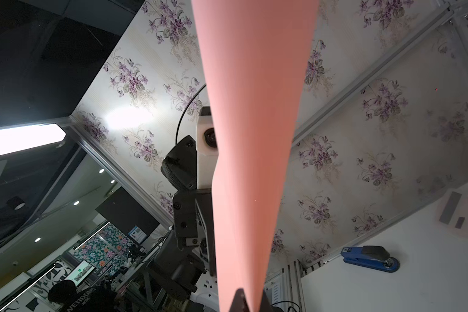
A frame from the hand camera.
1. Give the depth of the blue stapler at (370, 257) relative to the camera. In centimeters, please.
The distance between the lens and the blue stapler at (370, 257) is 56.4 centimeters.
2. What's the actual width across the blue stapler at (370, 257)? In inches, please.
Measured across, the blue stapler at (370, 257) comes to 2.6 inches.
